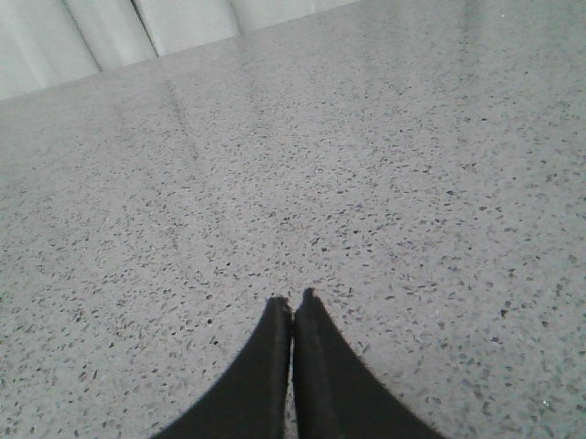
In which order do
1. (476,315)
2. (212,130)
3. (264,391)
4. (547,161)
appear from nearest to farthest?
(264,391), (476,315), (547,161), (212,130)

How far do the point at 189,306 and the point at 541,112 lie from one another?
21.4 cm

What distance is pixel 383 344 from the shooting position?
15.7 centimetres

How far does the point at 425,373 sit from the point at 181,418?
10.1cm

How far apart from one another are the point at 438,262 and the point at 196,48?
0.454 metres

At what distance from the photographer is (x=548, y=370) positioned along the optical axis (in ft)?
0.447

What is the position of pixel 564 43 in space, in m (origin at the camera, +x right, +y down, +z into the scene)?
(0.190, -0.111, 0.320)

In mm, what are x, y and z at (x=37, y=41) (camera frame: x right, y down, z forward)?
(-291, -182, 518)

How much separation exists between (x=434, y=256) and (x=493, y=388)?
0.191 feet

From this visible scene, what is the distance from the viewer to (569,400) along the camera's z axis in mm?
128

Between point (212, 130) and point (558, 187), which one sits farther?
point (212, 130)

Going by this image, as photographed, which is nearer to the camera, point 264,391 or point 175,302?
point 264,391

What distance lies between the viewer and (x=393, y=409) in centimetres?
6.8

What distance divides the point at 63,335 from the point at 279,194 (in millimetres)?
121

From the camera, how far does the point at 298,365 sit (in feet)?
0.321

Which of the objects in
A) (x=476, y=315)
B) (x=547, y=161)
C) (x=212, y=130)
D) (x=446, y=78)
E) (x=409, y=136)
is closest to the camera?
(x=476, y=315)

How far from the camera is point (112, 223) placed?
263 mm

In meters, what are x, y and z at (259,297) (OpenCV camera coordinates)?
(-0.014, 0.040, 0.187)

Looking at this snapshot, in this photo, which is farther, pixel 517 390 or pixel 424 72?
pixel 424 72

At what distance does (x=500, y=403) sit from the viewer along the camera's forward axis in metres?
0.132

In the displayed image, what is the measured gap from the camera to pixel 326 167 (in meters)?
0.258

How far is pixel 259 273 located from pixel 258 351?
114 millimetres

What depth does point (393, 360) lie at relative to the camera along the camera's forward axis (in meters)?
0.151
